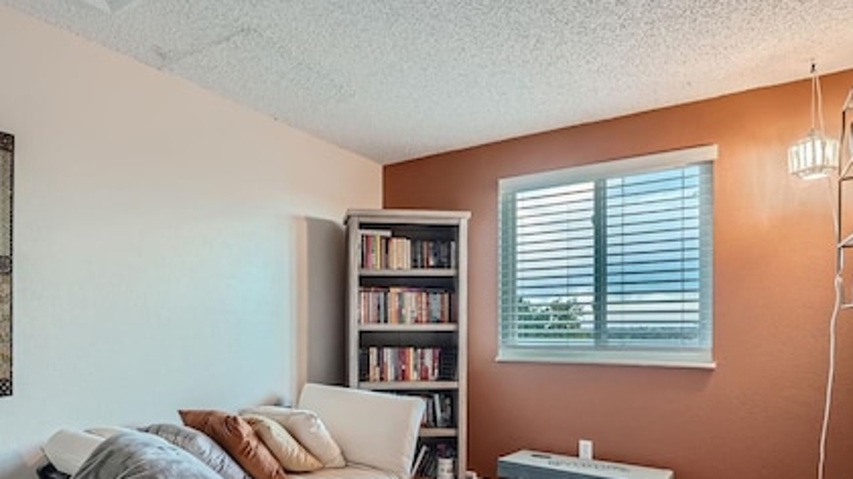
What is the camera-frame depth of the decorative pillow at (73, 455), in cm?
219.4
